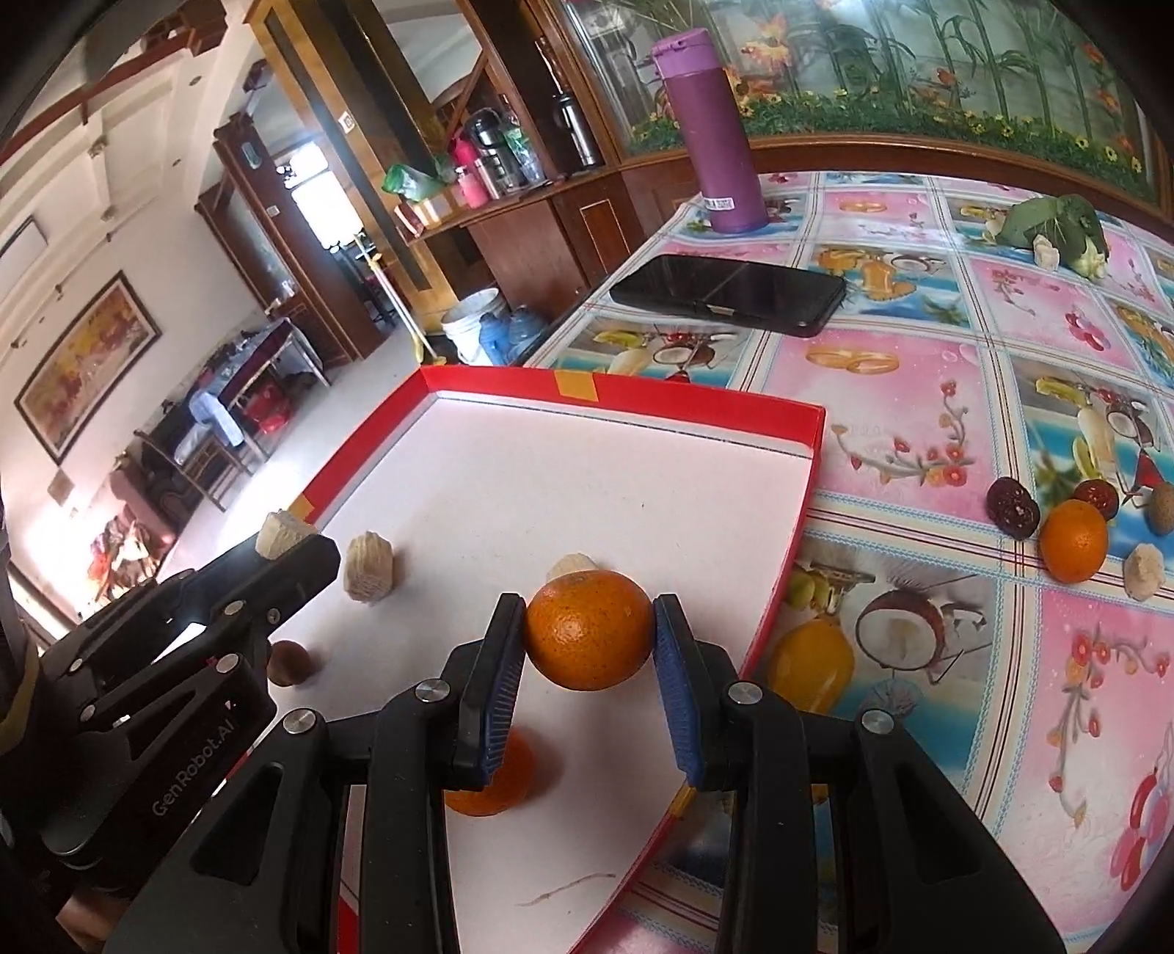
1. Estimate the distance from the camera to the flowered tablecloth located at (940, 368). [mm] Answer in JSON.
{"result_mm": 176}
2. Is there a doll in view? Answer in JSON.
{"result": false}
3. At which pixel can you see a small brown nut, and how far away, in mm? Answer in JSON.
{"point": [292, 663], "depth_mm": 171}
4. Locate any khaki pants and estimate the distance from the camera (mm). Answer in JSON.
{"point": null, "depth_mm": null}
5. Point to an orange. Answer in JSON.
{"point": [589, 641]}
